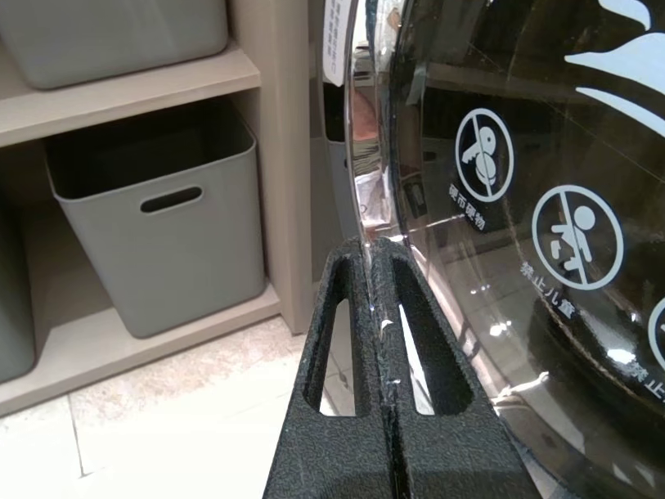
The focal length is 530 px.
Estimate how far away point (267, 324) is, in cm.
92.1
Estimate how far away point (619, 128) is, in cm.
21.7
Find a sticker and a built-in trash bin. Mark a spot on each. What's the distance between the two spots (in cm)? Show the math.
Sticker: at (568, 252), depth ≈ 25.4 cm
Built-in trash bin: at (168, 267), depth ≈ 75.0 cm
Difference across the image ≈ 33.6 cm
Depth difference = 75.0 - 25.4 = 49.6 cm
Distance = √(difference across the image² + depth difference²) = √(33.6² + 49.6²) = 59.9 cm
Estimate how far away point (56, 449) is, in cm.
75.6
